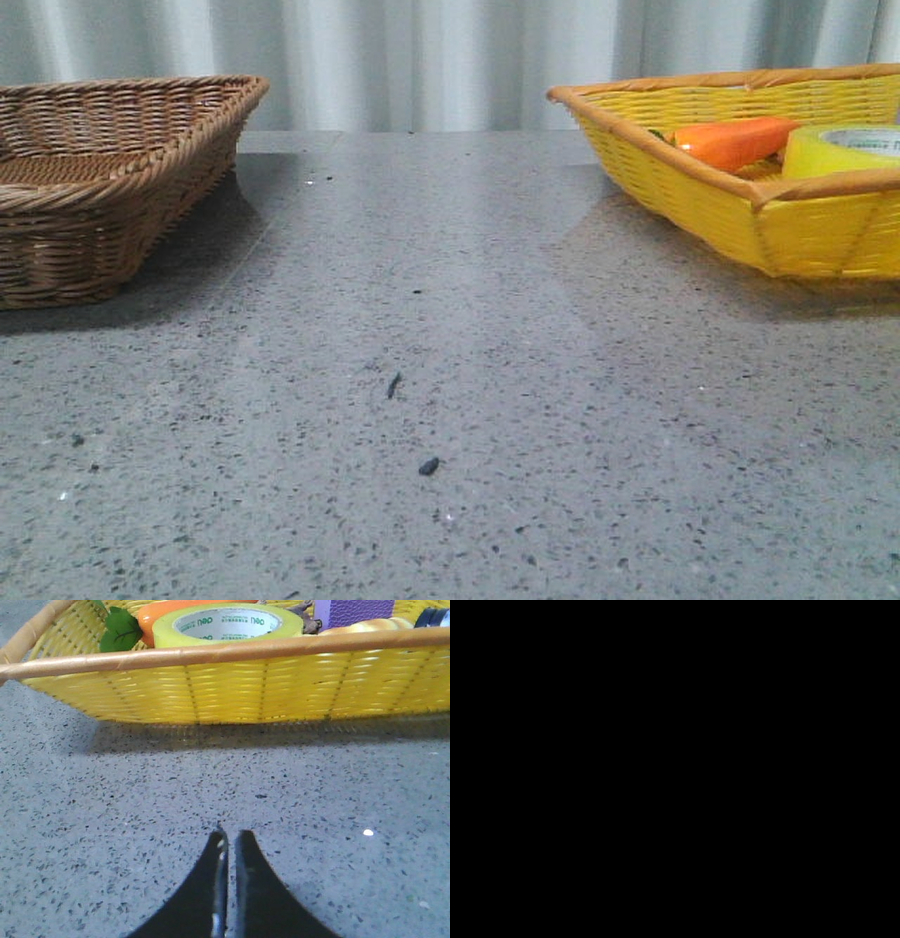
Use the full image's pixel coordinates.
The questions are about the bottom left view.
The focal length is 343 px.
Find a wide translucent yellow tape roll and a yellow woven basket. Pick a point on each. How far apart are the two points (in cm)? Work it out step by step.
Wide translucent yellow tape roll: at (228, 624), depth ≈ 30.0 cm
Yellow woven basket: at (232, 687), depth ≈ 20.8 cm
Offset across the image ≈ 7.4 cm
Depth offset = 30.0 - 20.8 = 9.2 cm
Total distance = √(offset across the image² + depth offset²) = √(7.4² + 9.2²) = 11.8 cm
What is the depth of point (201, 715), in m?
0.236
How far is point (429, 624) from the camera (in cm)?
25.7
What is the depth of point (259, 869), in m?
0.086
